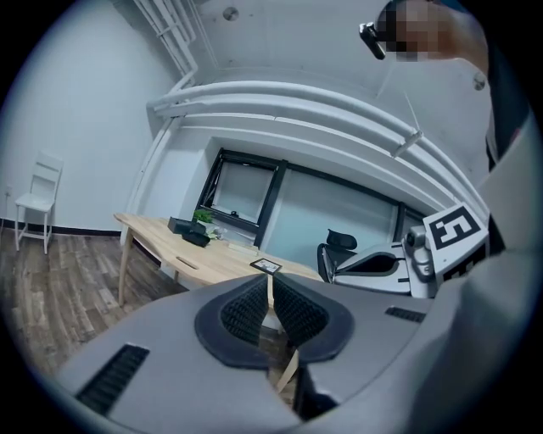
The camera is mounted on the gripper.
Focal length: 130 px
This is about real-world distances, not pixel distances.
Straight-line distance, the point at (378,214) to the point at (275,205): 4.5 feet.
The point at (333,254) and the point at (355,164) sit about 3.0 feet from each other.
The distance between the camera and the point at (368,173) comes out to 3.6 feet.
